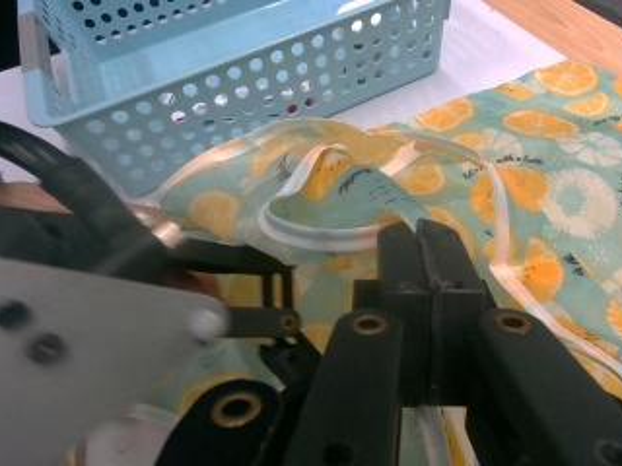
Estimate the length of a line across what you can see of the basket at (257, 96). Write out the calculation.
Physical span ≈ 22.9 cm
Opposite edges: (26, 99), (372, 99)
Span in the image = 372 - 26 = 346 px
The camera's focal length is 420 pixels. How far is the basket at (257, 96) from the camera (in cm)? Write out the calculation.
Depth = focal length · physical span / span in the image = 420 · 22.9 / 346 = 27.8 cm
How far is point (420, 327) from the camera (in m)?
0.08
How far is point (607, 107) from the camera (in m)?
0.30
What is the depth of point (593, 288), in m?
0.23
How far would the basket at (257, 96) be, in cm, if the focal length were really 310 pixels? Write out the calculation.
Depth = focal length · physical span / span in the image = 310 · 22.9 / 346 = 20.5 cm
